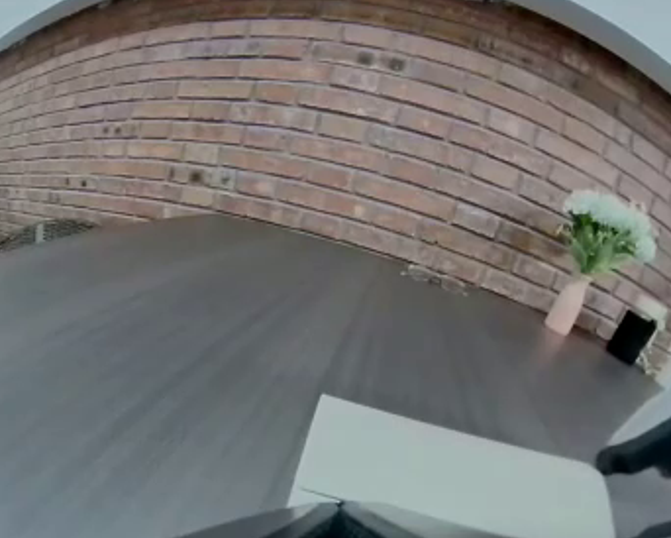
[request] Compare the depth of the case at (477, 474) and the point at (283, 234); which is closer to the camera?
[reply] the case at (477, 474)
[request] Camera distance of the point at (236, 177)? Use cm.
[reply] 76.5 centimetres
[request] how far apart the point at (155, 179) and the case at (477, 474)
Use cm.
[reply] 99.3 centimetres
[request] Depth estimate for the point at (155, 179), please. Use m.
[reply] 0.816 metres
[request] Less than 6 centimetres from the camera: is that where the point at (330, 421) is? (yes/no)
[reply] no
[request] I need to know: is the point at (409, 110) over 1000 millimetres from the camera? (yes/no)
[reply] no
